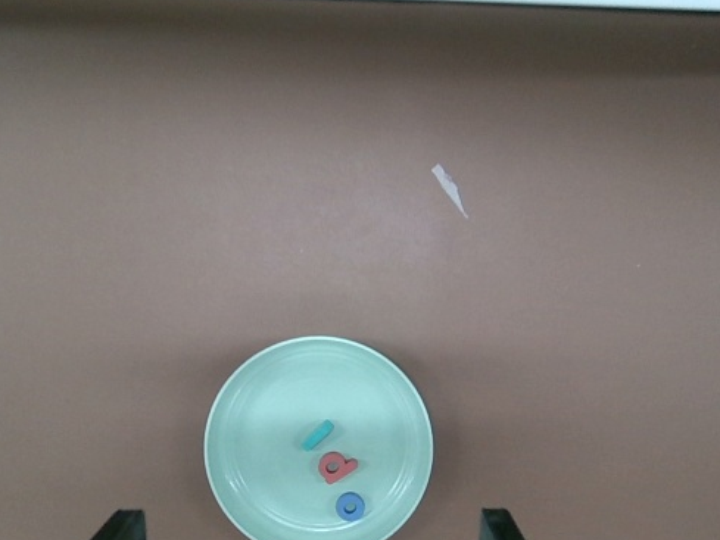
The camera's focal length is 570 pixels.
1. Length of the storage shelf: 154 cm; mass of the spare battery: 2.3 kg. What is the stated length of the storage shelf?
154 cm
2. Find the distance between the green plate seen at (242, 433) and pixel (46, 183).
28.3 cm.
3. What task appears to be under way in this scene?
Possibly picking or placing small pieces on a plate
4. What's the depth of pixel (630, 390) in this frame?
51.4 cm.
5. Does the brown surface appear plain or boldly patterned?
Mostly plain
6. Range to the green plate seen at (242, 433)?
49.9 cm.
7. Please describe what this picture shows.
A pale green plate holding a small teal piece, a red piece with a hole and a blue ring-shaped piece rests on a brown surface, with a torn white scrap lying beyond it and two dark gripper tips at the lower edge.
